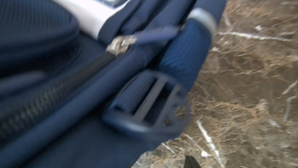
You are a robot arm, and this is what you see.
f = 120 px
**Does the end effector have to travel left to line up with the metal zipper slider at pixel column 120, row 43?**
yep

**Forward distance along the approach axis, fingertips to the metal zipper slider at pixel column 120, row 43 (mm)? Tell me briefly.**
About 15 mm along the axis.

